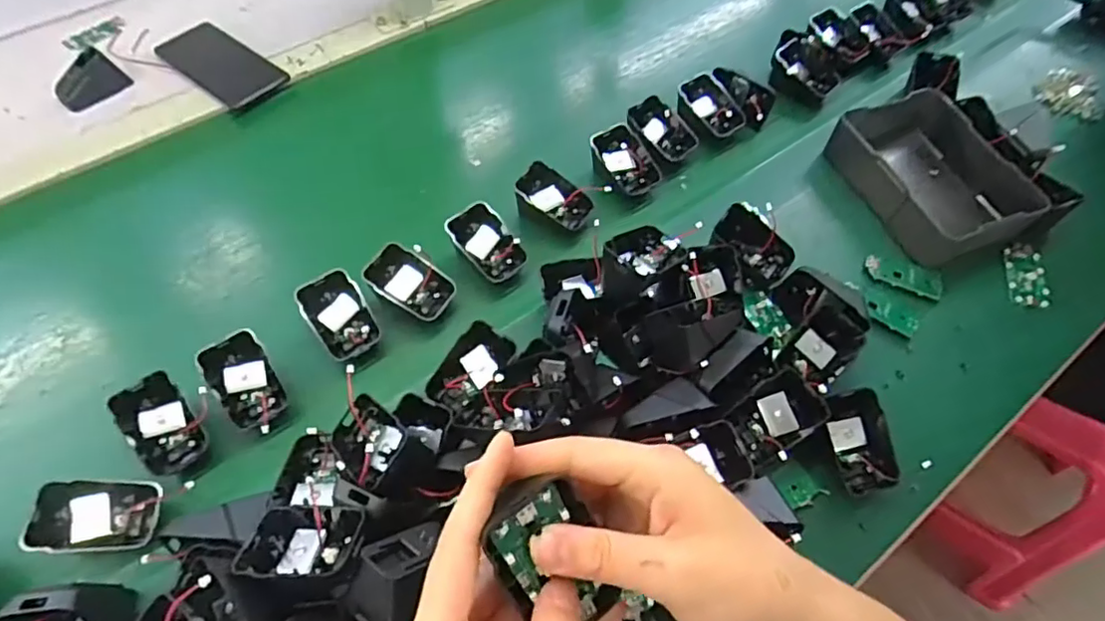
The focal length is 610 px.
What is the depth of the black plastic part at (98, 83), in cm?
65.6
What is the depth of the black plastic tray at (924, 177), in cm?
56.1
